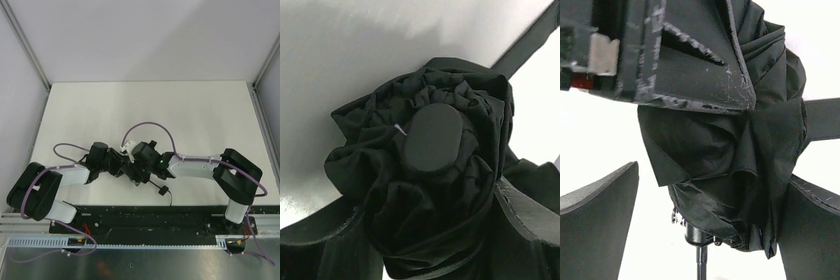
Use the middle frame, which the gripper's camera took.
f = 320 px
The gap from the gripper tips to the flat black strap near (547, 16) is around 131 millimeters.
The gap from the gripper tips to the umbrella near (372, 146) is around 51 millimeters.
